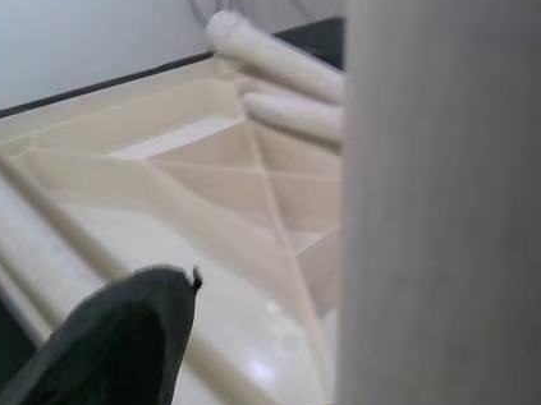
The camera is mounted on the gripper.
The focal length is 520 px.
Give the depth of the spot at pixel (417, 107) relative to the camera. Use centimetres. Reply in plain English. 6.2 centimetres.
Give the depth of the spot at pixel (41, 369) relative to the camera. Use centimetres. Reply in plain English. 6.9 centimetres.
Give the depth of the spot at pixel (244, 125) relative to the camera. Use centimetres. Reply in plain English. 41.9 centimetres.
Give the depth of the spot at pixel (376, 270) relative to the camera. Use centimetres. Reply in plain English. 6.5 centimetres.
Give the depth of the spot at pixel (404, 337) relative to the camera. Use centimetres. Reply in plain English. 6.0 centimetres.
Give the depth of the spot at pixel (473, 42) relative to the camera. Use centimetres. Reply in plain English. 5.5 centimetres.
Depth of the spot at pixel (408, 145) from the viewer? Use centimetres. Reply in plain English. Roughly 6.3 centimetres.
